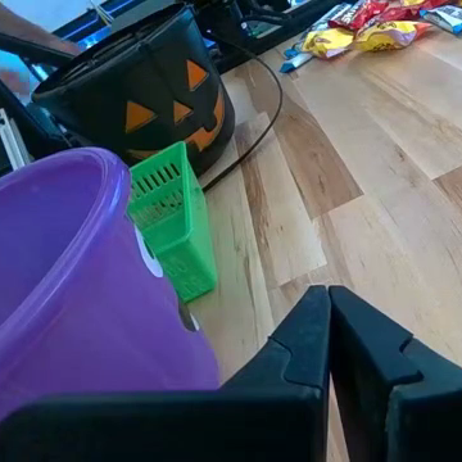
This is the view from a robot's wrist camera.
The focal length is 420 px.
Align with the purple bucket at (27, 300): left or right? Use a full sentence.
To reach the purple bucket at (27, 300), the hand has to go left.
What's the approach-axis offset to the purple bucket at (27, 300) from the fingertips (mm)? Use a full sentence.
In the gripper's forward direction, the gap from the tips to the purple bucket at (27, 300) measures 6 millimeters.
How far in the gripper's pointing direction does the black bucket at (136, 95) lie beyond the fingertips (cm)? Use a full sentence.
The black bucket at (136, 95) lies ahead of the gripper tips, along the gripper axis, by 27.8 centimeters.
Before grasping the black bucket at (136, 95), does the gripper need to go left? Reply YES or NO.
YES
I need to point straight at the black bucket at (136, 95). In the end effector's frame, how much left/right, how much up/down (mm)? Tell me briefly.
It's 146 millimeters left and 41 millimeters up.
